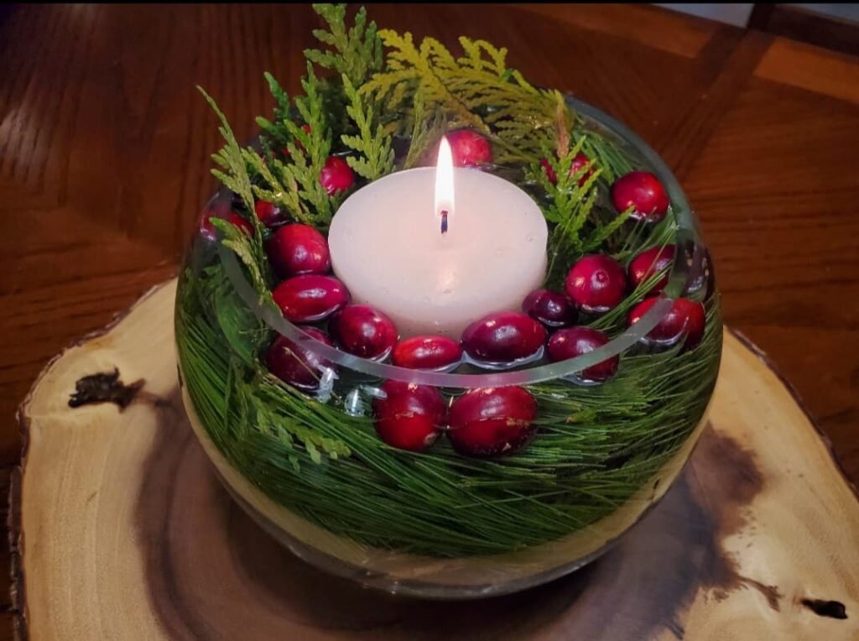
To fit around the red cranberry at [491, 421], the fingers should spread 2 centimetres.
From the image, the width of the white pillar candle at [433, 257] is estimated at 7 centimetres.
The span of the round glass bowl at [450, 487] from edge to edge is 16 centimetres.
